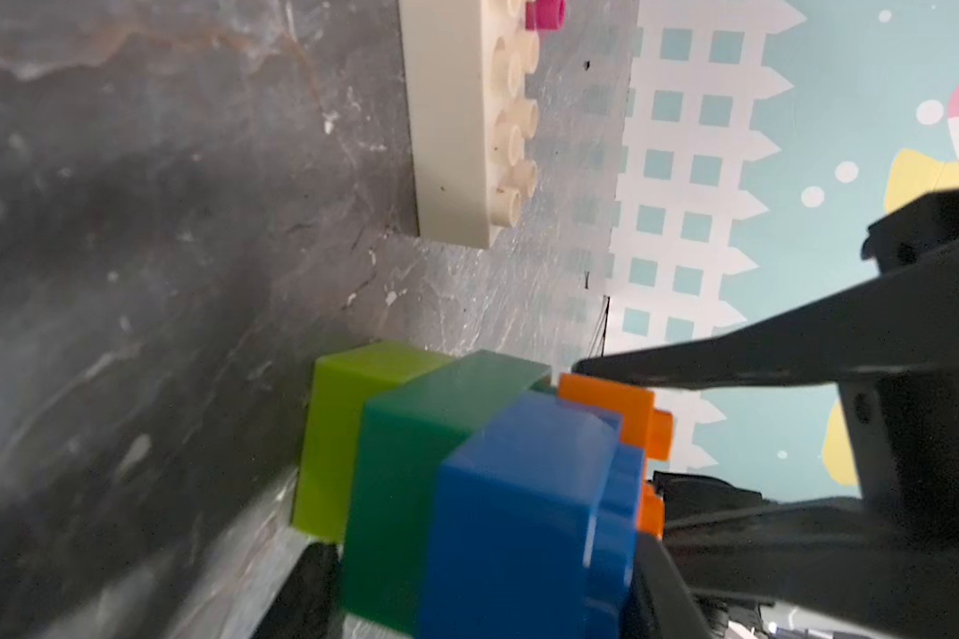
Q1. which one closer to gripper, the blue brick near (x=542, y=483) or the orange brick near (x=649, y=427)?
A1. the blue brick

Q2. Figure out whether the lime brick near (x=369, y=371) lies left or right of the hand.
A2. left

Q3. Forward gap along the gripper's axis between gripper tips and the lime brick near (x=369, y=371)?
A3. about 1.2 inches

